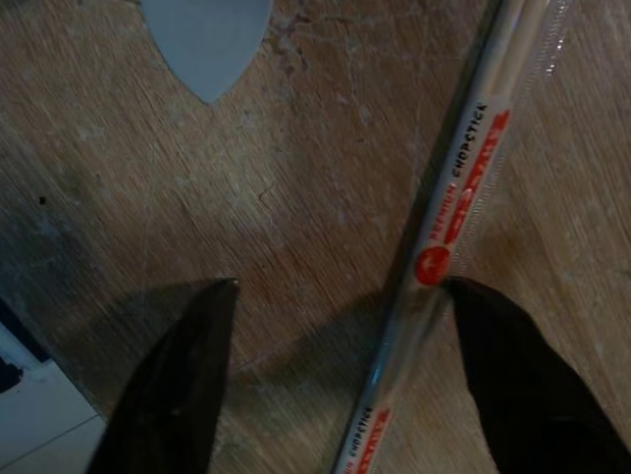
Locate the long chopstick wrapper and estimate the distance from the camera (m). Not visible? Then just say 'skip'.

(451, 240), 0.103 meters

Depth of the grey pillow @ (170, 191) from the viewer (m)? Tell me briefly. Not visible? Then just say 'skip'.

skip

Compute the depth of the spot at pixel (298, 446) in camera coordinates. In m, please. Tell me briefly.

The depth of the spot at pixel (298, 446) is 0.128 meters.

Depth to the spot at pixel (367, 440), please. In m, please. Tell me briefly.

The spot at pixel (367, 440) has a depth from the camera of 0.126 meters.

